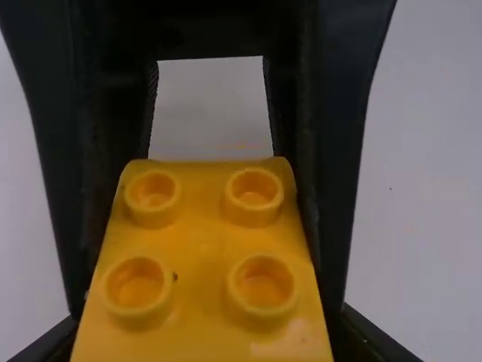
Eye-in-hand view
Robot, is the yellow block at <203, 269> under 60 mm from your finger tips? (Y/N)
Y.

